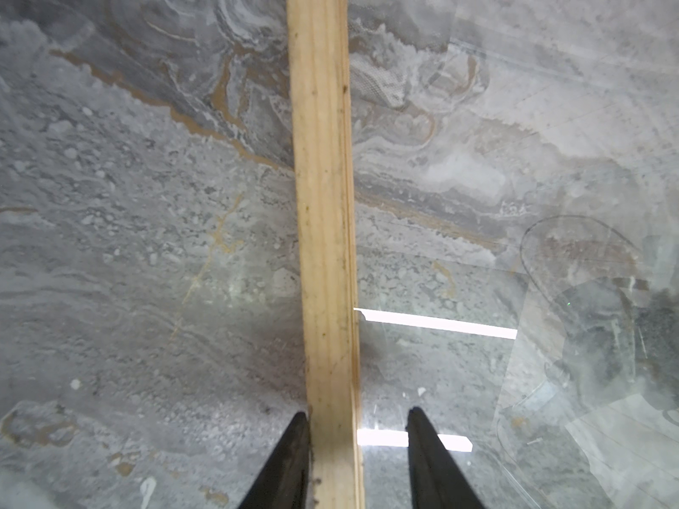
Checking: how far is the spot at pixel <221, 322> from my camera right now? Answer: It's about 10.6 cm away.
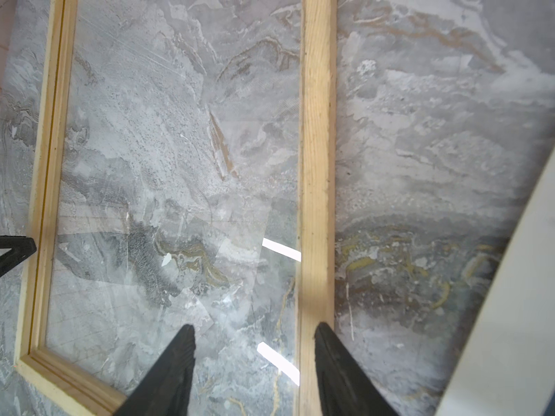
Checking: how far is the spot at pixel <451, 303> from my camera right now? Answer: It's about 11.1 cm away.
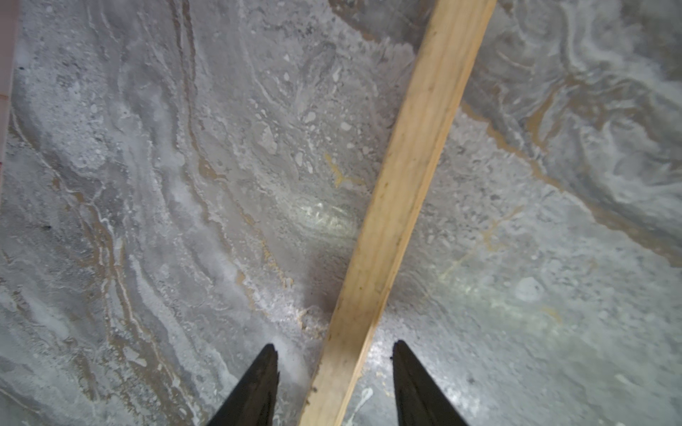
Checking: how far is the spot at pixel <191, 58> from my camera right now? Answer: It's about 10.7 cm away.
